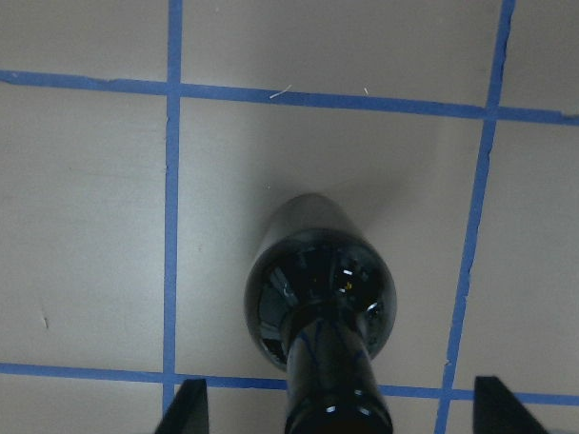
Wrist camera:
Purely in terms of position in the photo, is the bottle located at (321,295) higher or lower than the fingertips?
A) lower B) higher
B

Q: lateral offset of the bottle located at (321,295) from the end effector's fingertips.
left 0.5 cm

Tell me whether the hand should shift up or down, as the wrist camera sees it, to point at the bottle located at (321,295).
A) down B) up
B

